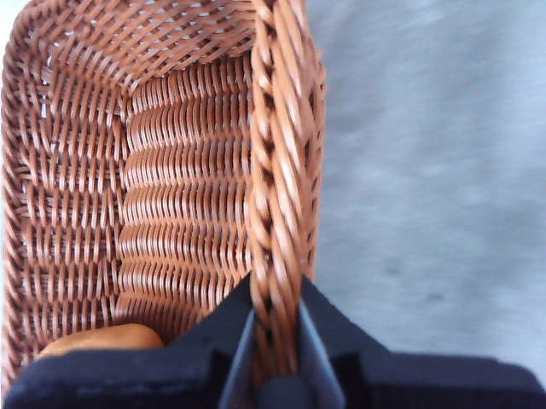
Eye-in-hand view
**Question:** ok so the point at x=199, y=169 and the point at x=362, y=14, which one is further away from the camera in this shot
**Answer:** the point at x=362, y=14

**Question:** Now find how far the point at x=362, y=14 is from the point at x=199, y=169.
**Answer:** 14.9cm

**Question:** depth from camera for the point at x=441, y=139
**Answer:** 22.1cm

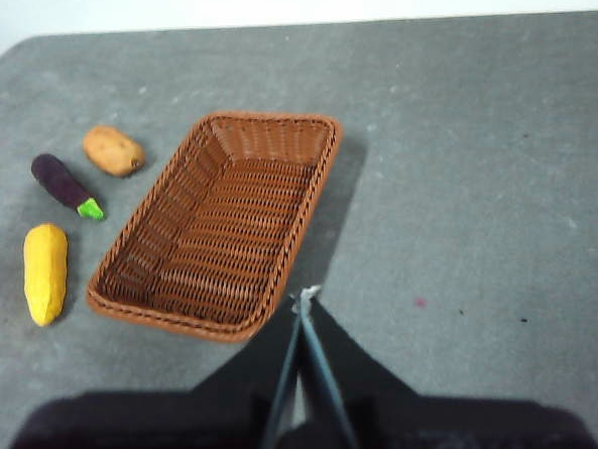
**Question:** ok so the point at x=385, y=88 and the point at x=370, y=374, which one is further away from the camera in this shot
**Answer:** the point at x=385, y=88

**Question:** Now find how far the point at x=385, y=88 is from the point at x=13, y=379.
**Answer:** 57.0cm

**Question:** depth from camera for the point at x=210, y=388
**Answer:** 7.9cm

